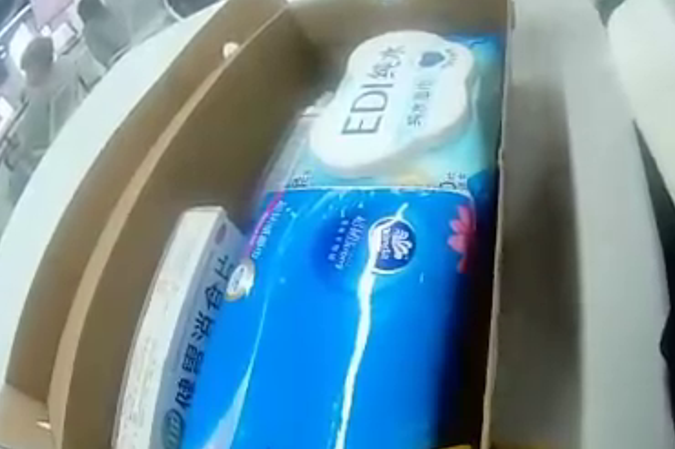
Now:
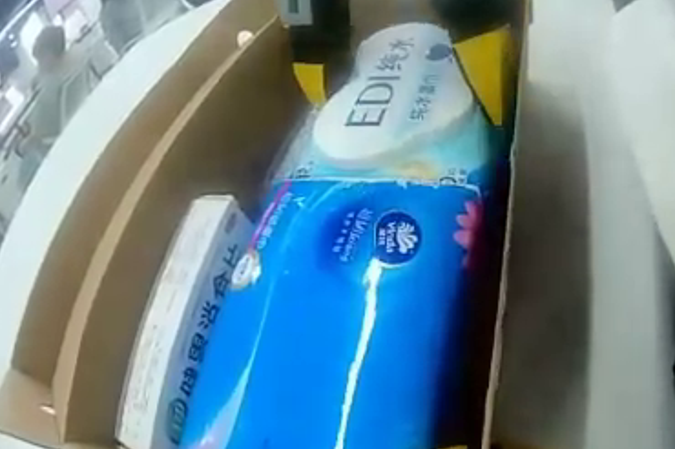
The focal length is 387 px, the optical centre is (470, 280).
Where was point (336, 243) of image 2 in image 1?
[331, 251]
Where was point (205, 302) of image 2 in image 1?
[197, 313]
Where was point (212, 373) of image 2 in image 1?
[209, 383]
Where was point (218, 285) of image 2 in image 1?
[210, 296]
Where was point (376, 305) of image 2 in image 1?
[371, 311]
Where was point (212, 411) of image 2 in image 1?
[211, 421]
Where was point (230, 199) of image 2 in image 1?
[220, 211]
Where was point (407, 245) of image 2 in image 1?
[402, 251]
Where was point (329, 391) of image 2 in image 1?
[328, 397]
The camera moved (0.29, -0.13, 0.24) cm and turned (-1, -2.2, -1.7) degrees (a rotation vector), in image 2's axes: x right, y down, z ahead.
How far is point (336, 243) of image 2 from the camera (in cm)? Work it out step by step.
Match in image 1: (331, 251)
Lens distortion: too large to triangulate
Estimated depth ~ 12.8 cm
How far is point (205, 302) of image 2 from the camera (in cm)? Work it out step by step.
Match in image 1: (197, 313)
Lens distortion: too large to triangulate
Estimated depth ~ 12.9 cm
